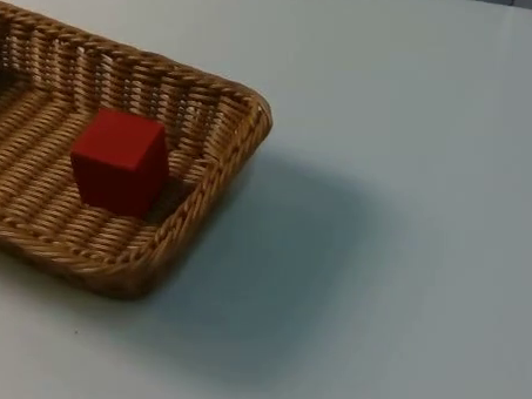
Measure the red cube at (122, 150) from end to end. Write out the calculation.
True size ≈ 6.9 cm
Edge pixels: (108, 208), (131, 115)
Size in the image = √((131 - 108)² + (208 - 115)²) = 96 px
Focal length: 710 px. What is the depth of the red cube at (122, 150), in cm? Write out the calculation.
Depth = focal length × true size / size in the image = 710 × 6.9 / 96 = 51.0 cm
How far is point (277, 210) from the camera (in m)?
0.542
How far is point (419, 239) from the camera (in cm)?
53.0
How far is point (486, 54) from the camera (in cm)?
68.3
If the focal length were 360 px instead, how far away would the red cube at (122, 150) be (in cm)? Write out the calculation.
Depth = focal length × true size / size in the image = 360 × 6.9 / 96 = 25.9 cm
